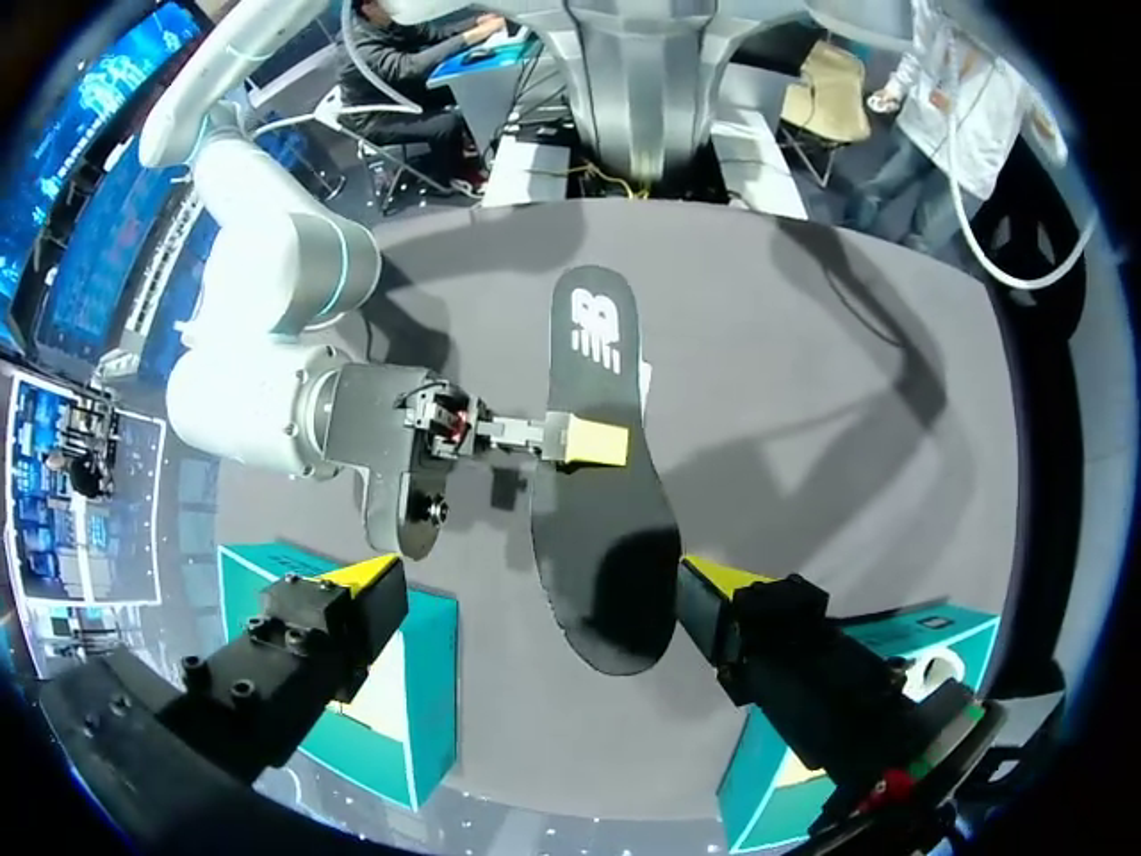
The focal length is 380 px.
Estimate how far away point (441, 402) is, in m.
0.181
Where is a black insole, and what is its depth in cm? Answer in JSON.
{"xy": [603, 526], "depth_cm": 21.3}
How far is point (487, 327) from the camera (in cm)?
51.1
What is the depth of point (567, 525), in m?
0.213
